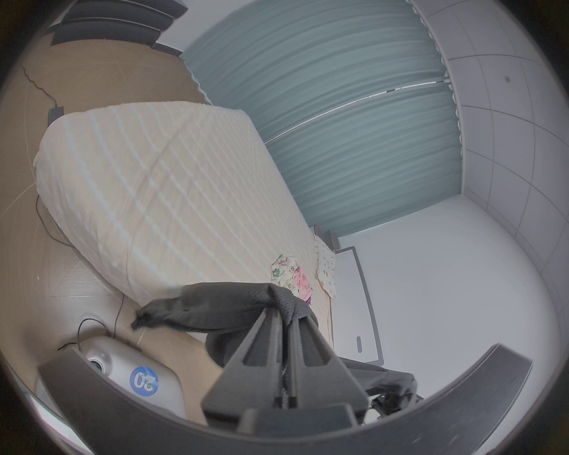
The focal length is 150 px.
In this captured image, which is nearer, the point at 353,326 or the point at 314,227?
the point at 353,326

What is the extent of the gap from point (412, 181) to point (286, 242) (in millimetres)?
1956

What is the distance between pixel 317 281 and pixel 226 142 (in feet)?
4.532

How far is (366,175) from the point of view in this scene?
5.651 ft

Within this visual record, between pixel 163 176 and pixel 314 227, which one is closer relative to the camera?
pixel 163 176

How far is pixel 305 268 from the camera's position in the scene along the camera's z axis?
49.08 inches

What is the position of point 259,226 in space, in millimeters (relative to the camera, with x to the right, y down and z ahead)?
(-128, -3, 803)

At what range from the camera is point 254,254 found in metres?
0.683

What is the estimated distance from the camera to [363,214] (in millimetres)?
2066

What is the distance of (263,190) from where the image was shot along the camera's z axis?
100.2 centimetres

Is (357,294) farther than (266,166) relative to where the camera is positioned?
Yes

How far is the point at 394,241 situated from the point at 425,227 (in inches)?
19.71

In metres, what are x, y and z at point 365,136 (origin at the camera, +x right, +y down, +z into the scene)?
(0.921, -1.025, 1.461)

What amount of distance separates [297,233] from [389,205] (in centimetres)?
151.2

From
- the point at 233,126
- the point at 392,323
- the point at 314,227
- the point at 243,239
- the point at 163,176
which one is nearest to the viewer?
the point at 163,176

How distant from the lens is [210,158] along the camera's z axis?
59.6 cm

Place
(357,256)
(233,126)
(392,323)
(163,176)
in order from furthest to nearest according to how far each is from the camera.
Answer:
(357,256) → (392,323) → (233,126) → (163,176)

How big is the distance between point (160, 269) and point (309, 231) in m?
1.639

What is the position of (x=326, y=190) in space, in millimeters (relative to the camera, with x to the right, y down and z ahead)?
(555, -482, 1922)

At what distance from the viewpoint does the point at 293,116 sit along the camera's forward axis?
1450 millimetres

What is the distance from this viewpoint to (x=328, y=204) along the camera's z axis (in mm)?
2037

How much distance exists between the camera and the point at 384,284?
140.8 cm

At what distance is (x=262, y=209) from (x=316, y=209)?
1.358 meters
